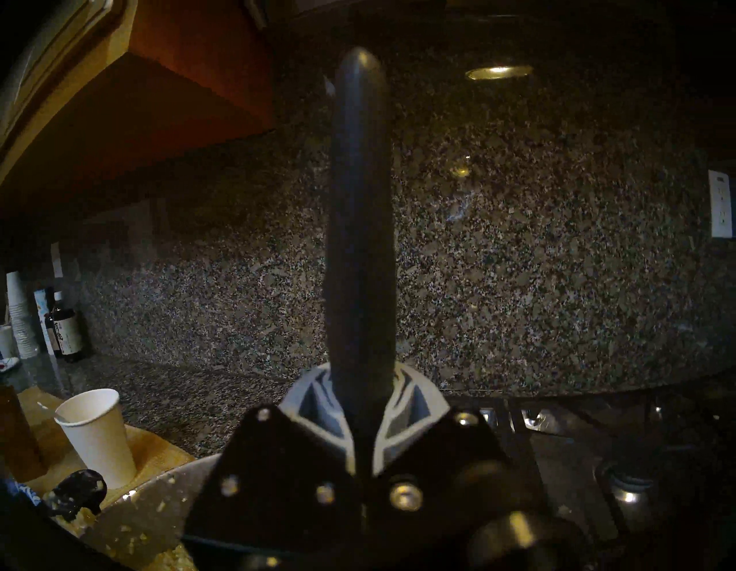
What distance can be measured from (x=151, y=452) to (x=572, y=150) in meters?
0.719

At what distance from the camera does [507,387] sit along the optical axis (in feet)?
1.424

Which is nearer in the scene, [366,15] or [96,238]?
[366,15]

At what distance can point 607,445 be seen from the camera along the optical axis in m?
0.259

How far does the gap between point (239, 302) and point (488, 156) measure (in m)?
0.492

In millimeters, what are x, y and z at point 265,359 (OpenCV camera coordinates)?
(-191, 149, 538)

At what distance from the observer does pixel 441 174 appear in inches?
15.64

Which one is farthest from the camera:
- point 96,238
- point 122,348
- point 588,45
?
point 122,348

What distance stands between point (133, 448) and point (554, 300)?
0.647 m

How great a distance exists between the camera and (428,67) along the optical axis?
0.369 metres

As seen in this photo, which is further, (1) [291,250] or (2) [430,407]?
(1) [291,250]

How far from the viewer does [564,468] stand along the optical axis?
0.835 feet

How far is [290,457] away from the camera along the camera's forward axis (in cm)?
6.4

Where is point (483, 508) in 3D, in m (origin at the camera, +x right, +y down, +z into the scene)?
(0.023, 0.044, 0.047)

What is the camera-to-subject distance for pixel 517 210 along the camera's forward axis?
1.253 feet

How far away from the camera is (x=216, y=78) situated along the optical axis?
0.982ft

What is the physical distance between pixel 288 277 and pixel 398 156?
0.269 metres
